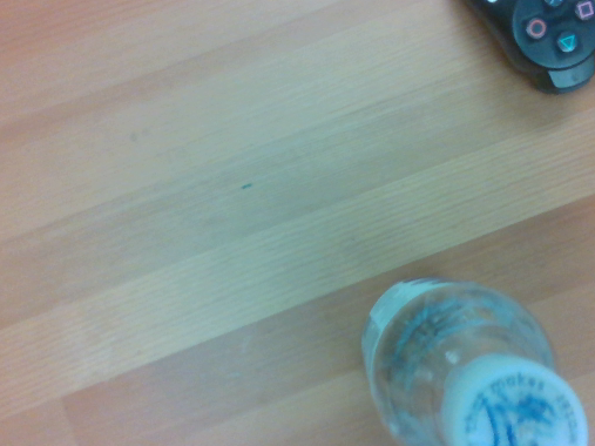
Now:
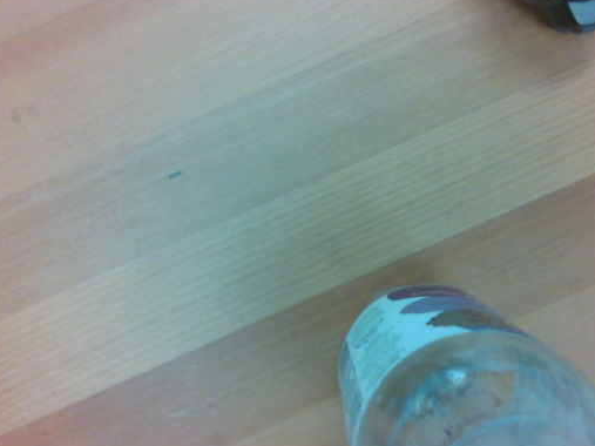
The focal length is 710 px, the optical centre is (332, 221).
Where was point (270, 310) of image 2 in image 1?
[311, 296]
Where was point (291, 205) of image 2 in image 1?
[332, 215]
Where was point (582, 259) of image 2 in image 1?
[559, 270]
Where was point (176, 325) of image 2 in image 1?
[238, 303]
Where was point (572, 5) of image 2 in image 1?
[551, 73]
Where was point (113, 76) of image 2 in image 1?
[204, 111]
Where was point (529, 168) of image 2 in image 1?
[519, 196]
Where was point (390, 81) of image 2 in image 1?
[413, 124]
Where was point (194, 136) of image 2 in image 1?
[261, 158]
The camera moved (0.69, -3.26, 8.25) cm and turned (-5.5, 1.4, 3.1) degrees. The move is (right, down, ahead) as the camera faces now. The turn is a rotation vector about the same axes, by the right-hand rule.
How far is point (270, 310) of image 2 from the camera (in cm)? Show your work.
In image 1: (311, 296)
Lens distortion: small
Without the rotation = (311, 296) rotated by (5.5, -1.4, -3.1) degrees = (296, 229)
Shift in y = 229 - 310 = -81 px
Pixels from centre = 229 - 221 = 8 px
Depth = (focal length · move down - pixels from centre · move ahead) / shift = (710 · (-3.26) - 8 · 8.25) / (-81) = (-2314.6 - 66) / (-81) = -2380.6 / (-81) = 29.4 cm
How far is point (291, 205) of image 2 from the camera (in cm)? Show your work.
In image 1: (332, 215)
Lens distortion: small
Without the rotation = (332, 215) rotated by (5.5, -1.4, -3.1) degrees = (312, 147)
Shift in y = 147 - 205 = -58 px
Pixels from centre = 147 - 221 = -74 px
Depth = (focal length · move down - pixels from centre · move ahead) / shift = (710 · (-3.26) - (-74) · 8.25) / (-58) = (-2314.6 - (-610.5)) / (-58) = -1704.1 / (-58) = 29.4 cm
